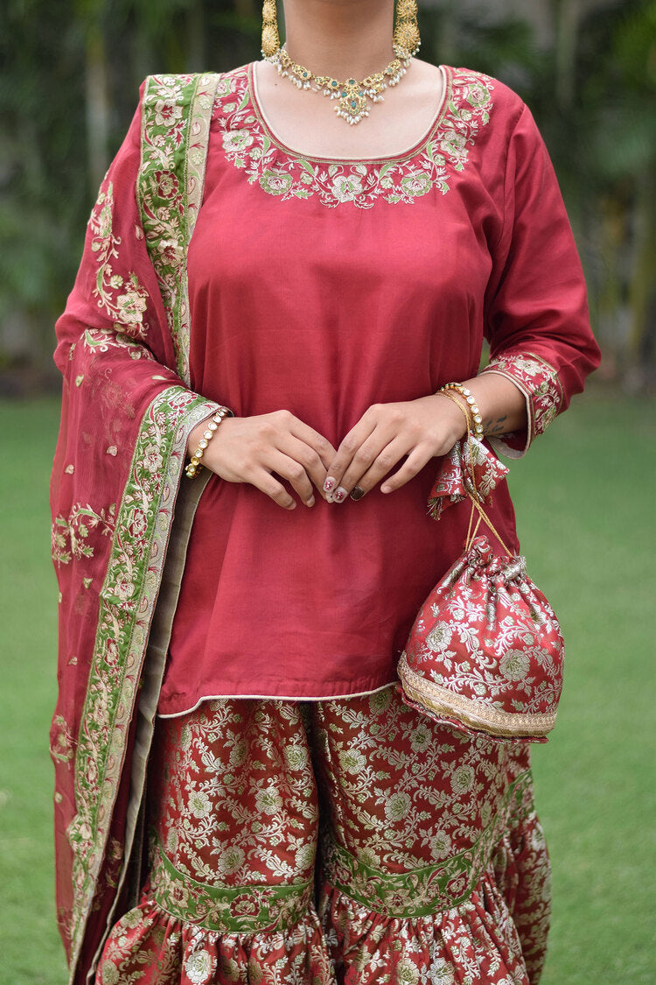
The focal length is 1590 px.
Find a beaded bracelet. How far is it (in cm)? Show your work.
Pixel: (205, 441)
Opposite edges: (187, 478), (224, 407)
Apparent span = √((224 - 187)² + (478 - 407)²) = 80 px
Actual span ≈ 7.6 cm
Distance from the camera = focal length · actual span / apparent span = 1590 · 7.6 / 80 = 151.1 cm
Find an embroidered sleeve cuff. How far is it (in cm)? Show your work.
Pixel: (534, 394)
Opposite edges: (524, 454), (531, 353)
Apparent span = √((531 - 524)² + (454 - 353)²) = 101 px
Actual span ≈ 10.1 cm
Distance from the camera = focal length · actual span / apparent span = 1590 · 10.1 / 101 = 159.0 cm
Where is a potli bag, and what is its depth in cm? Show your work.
Pixel: (484, 628)
Opposite edges: (464, 441), (496, 737)
Apparent span = √((496 - 464)² + (737 - 441)²) = 298 px
Actual span ≈ 26.9 cm
Distance from the camera = focal length · actual span / apparent span = 1590 · 26.9 / 298 = 143.5 cm
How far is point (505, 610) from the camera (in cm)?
145.4
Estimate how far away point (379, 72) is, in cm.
155.5
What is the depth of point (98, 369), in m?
1.566
